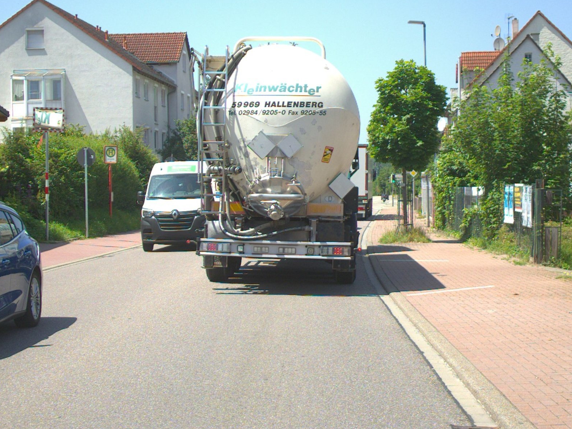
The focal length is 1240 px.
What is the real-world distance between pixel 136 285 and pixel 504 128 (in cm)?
1373

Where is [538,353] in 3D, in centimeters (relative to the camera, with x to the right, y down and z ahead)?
(234, 128, 1148)

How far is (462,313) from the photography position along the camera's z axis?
15612 millimetres

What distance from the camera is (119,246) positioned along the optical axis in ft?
115

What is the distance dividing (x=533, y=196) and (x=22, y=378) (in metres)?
17.7

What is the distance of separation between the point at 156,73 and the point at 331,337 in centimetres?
5944

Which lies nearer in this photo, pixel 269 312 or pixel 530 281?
pixel 269 312

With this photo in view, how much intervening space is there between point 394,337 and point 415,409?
14.6 feet

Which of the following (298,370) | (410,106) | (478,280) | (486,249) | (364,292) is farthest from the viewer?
(410,106)

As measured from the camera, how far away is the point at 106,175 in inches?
1666

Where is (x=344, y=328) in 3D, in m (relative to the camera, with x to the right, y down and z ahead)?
(0.67, 1.30, 14.30)

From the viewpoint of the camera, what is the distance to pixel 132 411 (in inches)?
345

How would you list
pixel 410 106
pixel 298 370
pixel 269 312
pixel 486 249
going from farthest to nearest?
pixel 410 106, pixel 486 249, pixel 269 312, pixel 298 370

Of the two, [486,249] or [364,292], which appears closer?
[364,292]

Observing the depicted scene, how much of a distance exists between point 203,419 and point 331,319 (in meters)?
6.89

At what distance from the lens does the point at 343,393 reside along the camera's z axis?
9674 mm

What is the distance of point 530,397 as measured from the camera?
9177 millimetres

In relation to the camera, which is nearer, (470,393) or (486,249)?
(470,393)

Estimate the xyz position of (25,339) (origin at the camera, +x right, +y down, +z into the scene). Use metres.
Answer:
(-2.81, 1.34, 13.37)

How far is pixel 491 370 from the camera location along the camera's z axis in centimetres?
1047

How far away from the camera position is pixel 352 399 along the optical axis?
926 centimetres

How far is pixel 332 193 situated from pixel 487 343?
6.45 metres

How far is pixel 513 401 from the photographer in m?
8.99
